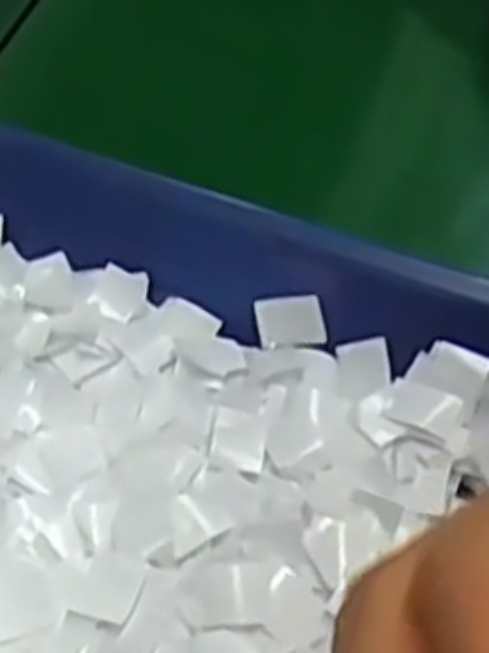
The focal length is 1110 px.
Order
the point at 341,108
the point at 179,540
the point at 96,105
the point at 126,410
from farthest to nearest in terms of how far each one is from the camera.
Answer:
1. the point at 96,105
2. the point at 341,108
3. the point at 126,410
4. the point at 179,540

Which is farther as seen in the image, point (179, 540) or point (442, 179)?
point (442, 179)

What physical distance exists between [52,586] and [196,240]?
0.118m

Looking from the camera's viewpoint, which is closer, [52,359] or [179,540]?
[179,540]

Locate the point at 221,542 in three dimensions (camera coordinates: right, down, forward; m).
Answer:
(-0.006, 0.057, 0.291)

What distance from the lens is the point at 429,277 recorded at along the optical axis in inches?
12.90

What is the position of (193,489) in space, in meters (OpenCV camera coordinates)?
(-0.014, 0.044, 0.302)

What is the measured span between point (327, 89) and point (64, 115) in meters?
0.255

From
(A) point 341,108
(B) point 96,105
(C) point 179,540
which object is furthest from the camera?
(B) point 96,105

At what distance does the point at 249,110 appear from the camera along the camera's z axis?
3.008ft

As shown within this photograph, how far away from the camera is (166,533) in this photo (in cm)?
28.9

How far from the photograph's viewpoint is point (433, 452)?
1.034ft

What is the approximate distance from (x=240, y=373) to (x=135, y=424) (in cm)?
3.8

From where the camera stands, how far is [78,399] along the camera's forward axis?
322mm

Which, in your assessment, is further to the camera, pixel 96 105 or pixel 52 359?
pixel 96 105

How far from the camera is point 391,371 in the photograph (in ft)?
1.091

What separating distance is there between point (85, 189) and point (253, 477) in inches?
4.33

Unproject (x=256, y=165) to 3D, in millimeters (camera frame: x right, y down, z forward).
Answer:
(10, -141, 967)

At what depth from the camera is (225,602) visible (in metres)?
0.277

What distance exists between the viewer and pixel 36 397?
0.321 meters

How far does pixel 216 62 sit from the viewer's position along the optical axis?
34.76 inches

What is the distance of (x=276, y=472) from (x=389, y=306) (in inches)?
2.41

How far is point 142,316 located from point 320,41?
1.710ft
